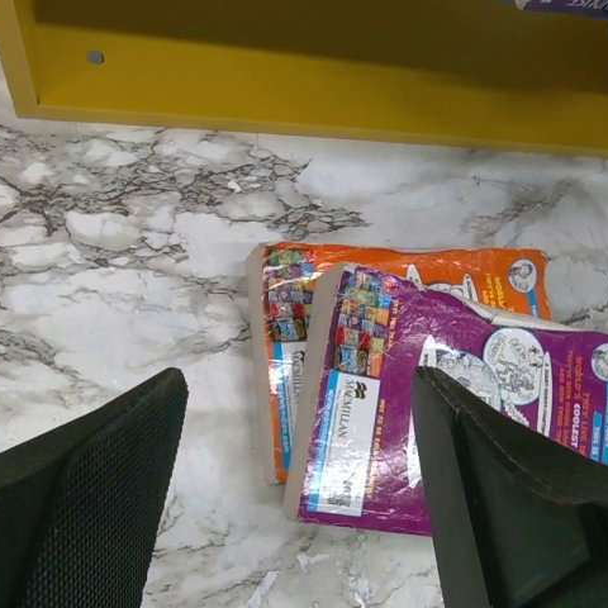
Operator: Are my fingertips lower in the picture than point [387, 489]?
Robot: No.
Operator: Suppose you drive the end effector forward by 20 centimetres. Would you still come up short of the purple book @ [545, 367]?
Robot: No.
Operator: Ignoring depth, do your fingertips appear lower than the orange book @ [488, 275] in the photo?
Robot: Yes.
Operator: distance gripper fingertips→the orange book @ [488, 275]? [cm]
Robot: 24.0 centimetres.
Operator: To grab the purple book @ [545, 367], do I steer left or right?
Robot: Right.
